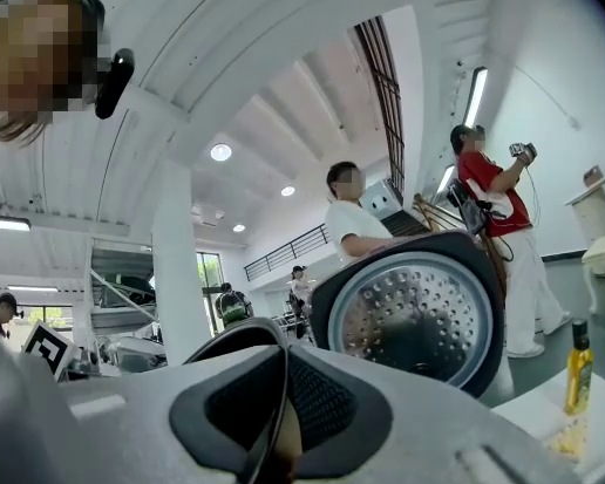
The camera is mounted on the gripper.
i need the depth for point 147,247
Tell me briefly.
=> About 1028 mm.
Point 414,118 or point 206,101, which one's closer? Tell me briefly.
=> Point 206,101 is closer.
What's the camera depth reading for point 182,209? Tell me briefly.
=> I'd estimate 1160 mm.
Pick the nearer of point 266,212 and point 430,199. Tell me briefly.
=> Point 430,199 is closest.
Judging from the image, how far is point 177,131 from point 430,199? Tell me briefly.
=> My estimate is 4906 mm.
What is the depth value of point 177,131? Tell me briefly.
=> It's 1174 mm away.
